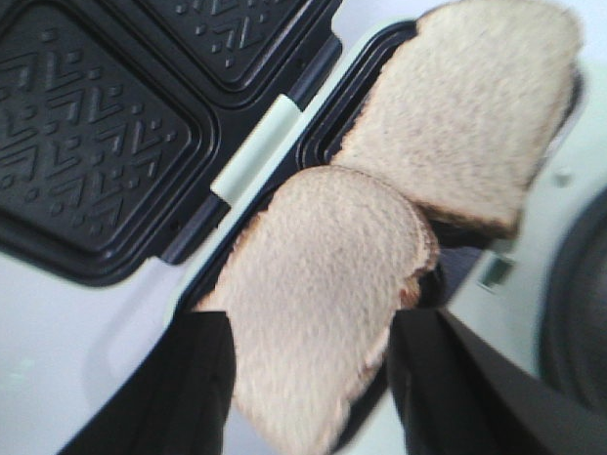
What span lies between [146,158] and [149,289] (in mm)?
148

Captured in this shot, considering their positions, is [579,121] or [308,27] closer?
[579,121]

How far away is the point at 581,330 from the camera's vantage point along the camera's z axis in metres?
0.21

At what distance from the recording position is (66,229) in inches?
9.72

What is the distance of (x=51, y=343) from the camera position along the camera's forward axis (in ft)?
1.30

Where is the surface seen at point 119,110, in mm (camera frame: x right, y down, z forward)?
(-94, -59, 244)

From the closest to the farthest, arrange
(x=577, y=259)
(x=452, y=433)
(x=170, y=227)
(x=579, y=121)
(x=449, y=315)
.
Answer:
(x=452, y=433) → (x=449, y=315) → (x=577, y=259) → (x=579, y=121) → (x=170, y=227)

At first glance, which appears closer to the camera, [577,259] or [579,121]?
[577,259]

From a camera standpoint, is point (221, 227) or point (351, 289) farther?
point (221, 227)

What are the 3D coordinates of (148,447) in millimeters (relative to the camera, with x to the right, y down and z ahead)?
(-25, 35, 78)

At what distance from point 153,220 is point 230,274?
58 mm

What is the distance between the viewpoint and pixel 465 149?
0.803 feet

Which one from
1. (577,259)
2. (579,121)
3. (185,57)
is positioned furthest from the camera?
(185,57)

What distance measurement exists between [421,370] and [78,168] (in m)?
0.21

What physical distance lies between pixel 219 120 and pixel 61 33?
0.303ft

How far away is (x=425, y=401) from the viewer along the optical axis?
0.09 m

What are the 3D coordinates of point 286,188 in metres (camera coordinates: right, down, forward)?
(-0.009, -0.021, 0.257)

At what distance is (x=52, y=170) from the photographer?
0.23 meters

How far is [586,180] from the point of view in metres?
0.23

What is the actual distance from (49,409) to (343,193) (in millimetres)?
294

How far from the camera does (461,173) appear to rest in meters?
0.24

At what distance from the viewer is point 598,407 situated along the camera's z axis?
0.627 ft

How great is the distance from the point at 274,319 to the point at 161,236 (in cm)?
8.9
